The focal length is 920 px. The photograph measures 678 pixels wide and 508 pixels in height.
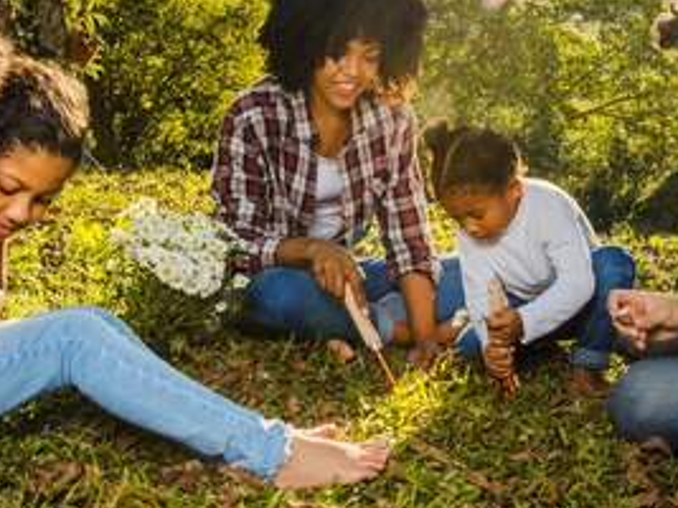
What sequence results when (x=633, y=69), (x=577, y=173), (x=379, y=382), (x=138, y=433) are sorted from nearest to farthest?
(x=138, y=433), (x=379, y=382), (x=577, y=173), (x=633, y=69)

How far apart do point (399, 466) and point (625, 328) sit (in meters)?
0.92

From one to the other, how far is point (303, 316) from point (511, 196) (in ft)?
3.44

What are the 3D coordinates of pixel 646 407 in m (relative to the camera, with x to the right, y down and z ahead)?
(1.03, 0.51, 3.05)

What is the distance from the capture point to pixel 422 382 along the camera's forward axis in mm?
3756

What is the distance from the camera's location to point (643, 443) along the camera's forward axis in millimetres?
3142

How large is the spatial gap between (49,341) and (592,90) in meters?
24.5

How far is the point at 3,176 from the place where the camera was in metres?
2.61

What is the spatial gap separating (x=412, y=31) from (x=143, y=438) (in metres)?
1.91

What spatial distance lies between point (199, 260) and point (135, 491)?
44.3 inches

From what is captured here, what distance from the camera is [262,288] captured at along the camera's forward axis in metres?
3.97

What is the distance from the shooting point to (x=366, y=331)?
3.62 metres

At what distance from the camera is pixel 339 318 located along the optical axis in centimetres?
401

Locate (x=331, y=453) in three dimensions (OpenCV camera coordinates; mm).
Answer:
(-17, 622, 2980)

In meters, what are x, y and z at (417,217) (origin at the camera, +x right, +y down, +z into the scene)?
(0.36, -0.17, 4.11)

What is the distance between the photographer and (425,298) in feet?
13.5

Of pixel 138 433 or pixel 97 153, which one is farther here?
pixel 97 153

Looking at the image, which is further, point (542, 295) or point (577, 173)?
point (577, 173)

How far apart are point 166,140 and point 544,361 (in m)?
13.9

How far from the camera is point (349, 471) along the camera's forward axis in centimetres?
296

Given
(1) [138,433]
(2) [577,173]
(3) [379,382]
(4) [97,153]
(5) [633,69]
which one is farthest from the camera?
(5) [633,69]

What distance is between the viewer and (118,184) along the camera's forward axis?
9322mm
